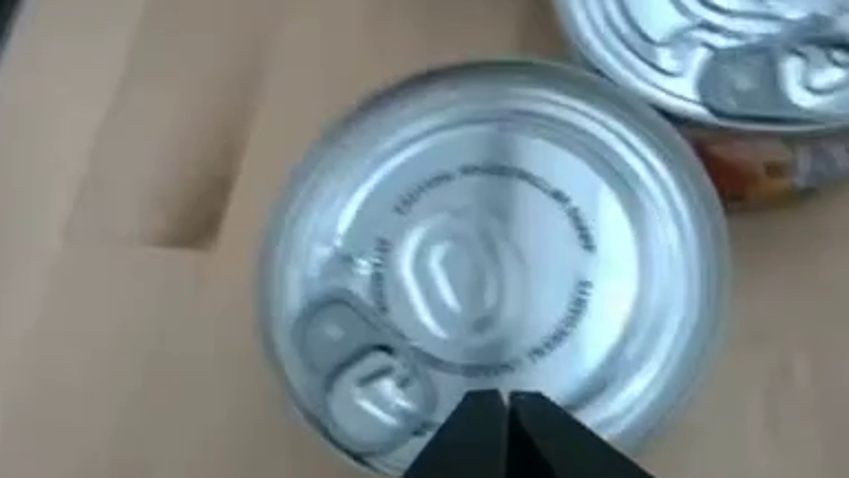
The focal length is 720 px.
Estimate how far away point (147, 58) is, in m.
0.21
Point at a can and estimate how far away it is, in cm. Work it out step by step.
Position in the image: (494, 257)
Edges: (261, 287), (725, 237)
Size in the image = √((725 − 261)² + (287 − 237)²) = 467 px
True size ≈ 8.4 cm
Depth = focal length × true size / size in the image = 720 × 8.4 / 467 = 13.0 cm
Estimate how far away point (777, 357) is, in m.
0.15
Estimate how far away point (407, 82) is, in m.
0.14
